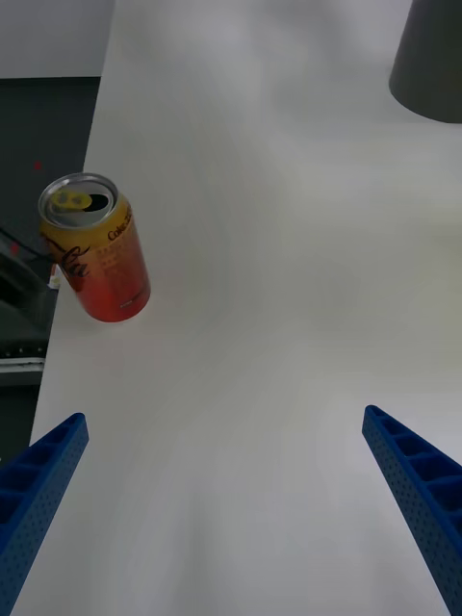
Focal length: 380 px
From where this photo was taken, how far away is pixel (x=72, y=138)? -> Roughly 1.802 meters.
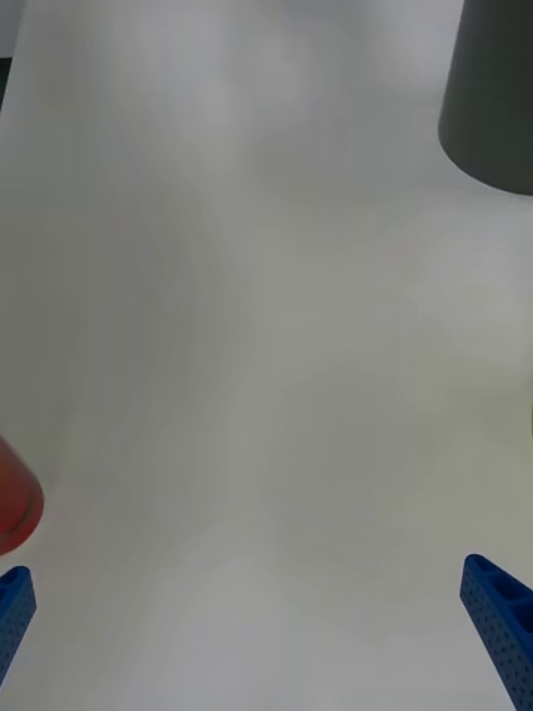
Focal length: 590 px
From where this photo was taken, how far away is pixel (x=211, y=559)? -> Roughly 0.364 meters.
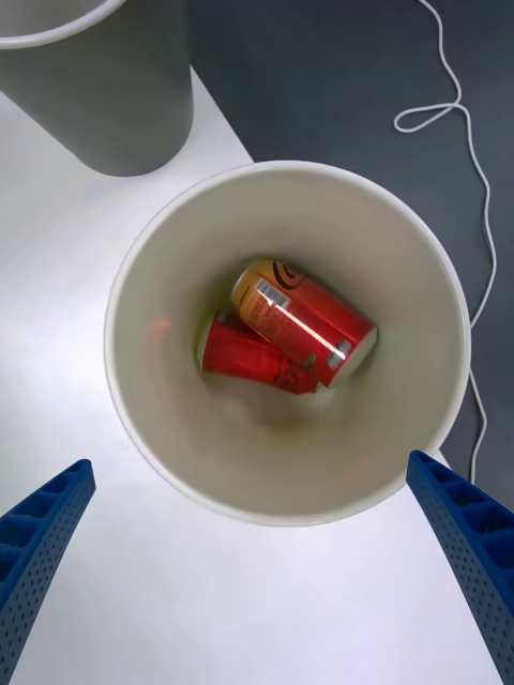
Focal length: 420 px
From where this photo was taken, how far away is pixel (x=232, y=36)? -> Roughly 1.240 meters.
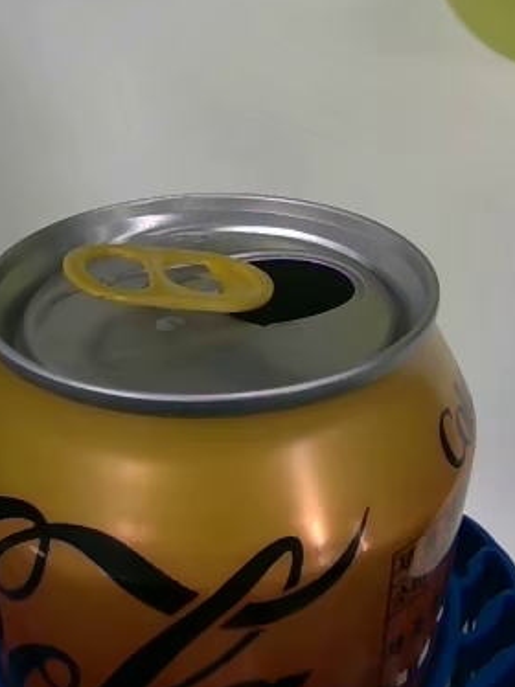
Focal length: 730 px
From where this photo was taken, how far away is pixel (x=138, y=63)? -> Roughly 0.430 meters.
